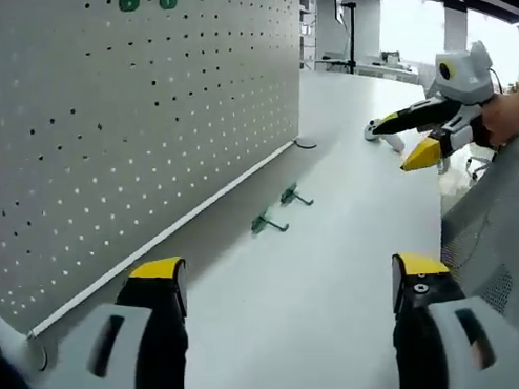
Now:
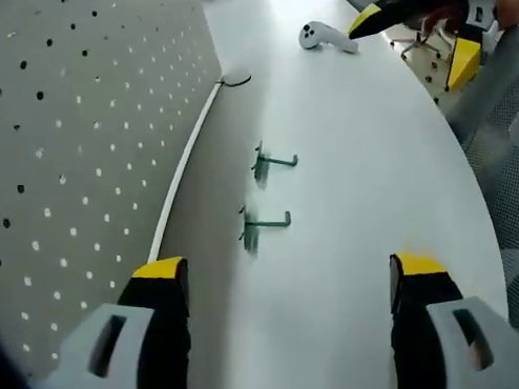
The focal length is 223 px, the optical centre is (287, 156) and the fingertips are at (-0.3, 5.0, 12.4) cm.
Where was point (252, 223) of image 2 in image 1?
[265, 220]
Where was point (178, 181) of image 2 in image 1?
[225, 191]
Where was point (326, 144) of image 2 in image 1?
[338, 202]
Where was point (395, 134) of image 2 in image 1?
[390, 213]
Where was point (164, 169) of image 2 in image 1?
[214, 182]
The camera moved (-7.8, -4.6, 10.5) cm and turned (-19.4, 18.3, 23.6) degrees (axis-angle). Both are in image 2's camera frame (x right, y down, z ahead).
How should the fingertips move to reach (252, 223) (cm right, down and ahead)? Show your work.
In image 1: (265, 220)
Lens distortion: small
Without the rotation = (265, 220) rotated by (19.4, -18.3, -23.6) degrees = (206, 164)
Disparity in y = 164 - 223 = -59 px
Pixels from centre = 164 - 156 = 8 px
Depth = (focal length * move down - pixels from centre * move ahead) / disparity = (223 * (-4.6) - 8 * 10.5) / (-59) = (-1025.8 - 84) / (-59) = -1109.8 / (-59) = 18.8 cm
Right of the camera: about -3.0 cm
Down from the camera: about 6.0 cm
From the fingertips = (right, down, depth) - fingertips = (-3.0, 6.0, 18.8) - (-0.3, 5.0, 12.4) = (-2.7, 1.0, 6.4) cm
Would closing now pinch that exact spot? no
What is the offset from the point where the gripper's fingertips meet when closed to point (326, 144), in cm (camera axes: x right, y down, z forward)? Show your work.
In image 1: (338, 202)
Lens distortion: small
Without the rotation = (338, 202) rotated by (19.4, -18.3, -23.6) degrees = (265, 118)
Disparity in x = 265 - 326 = -61 px
Pixels from centre = 265 - 287 = -22 px
Depth = (focal length * move right - pixels from centre * move ahead) / disparity = (223 * (-7.8) - (-22) * 10.5) / (-61) = (-1739.4 - (-231)) / (-61) = -1508.4 / (-61) = 24.7 cm
Right of the camera = (x - centre x) * depth / focal length = (326 - 287) * 24.7 / 223 = 4.3 cm
Down from the camera = (y - centre y) * depth / focal length = (144 - 156) * 24.7 / 223 = -1.3 cm
From the fingertips = (right, down, depth) - fingertips = (4.3, -1.3, 24.7) - (-0.3, 5.0, 12.4) = (4.6, -6.3, 12.3) cm
Would closing now pinch that exact spot? no
